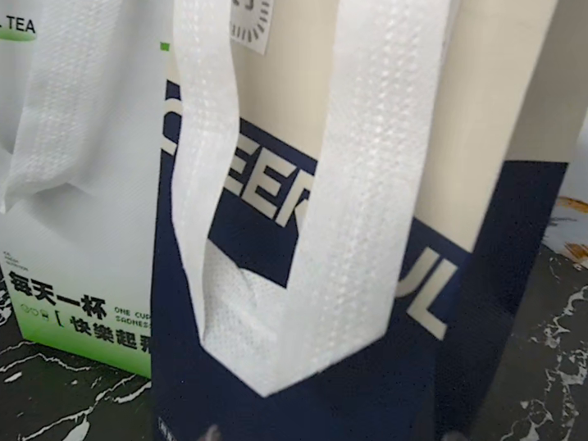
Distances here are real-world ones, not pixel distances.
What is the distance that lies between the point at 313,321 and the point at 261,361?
19mm

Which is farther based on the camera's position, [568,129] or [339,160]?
[568,129]

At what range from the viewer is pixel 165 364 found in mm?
235

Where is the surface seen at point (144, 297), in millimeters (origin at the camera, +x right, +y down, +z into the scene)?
(-70, 33, 276)

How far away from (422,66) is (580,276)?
0.350 metres

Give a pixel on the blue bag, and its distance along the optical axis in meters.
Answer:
(508, 34), 0.108 meters

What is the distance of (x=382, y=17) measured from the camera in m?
0.114

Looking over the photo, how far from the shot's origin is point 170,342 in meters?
0.225

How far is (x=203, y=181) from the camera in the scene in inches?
5.92

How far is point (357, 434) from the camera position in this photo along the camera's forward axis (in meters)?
0.169

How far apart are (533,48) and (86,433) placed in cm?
27.9

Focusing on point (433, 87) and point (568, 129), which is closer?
point (433, 87)

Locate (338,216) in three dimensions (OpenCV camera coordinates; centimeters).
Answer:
(1.1, -0.1, 13.0)

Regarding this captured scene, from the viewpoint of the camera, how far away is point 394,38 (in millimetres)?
114

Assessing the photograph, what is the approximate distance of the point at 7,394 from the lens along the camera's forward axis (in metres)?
0.315

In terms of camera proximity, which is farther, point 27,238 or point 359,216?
point 27,238

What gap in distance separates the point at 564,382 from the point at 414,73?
28.4 cm

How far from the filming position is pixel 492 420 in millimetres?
312
